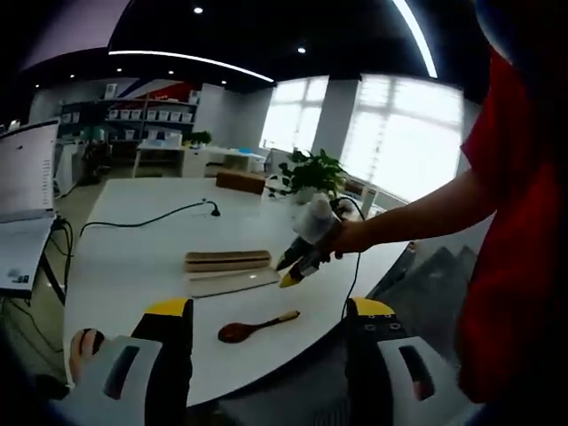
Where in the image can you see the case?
(227, 261)

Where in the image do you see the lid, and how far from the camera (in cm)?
(232, 282), 42.5 cm

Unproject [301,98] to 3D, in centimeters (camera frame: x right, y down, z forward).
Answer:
(52.8, -258.1, 355.0)

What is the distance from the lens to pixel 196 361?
0.714 feet

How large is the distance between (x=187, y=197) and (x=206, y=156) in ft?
7.623

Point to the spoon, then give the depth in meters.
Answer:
[257,326], 0.323 meters

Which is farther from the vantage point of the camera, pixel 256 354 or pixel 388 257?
pixel 388 257

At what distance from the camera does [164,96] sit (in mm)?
3857

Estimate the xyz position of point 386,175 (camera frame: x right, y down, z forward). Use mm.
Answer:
(1545, -565, 2299)

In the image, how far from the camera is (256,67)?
3.770 m

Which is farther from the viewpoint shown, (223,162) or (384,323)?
(223,162)

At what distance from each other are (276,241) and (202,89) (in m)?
5.892

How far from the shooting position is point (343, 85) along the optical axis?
2.606 m

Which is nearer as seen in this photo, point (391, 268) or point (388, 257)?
point (391, 268)

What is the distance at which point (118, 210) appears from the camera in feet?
1.788

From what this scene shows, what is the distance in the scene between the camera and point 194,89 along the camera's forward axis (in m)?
4.307

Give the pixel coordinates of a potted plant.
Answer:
(311, 173)

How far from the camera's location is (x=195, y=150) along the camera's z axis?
275.2 cm

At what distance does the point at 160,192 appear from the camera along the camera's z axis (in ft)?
2.680

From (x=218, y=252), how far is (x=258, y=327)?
9.26 inches

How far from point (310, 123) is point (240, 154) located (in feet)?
5.046
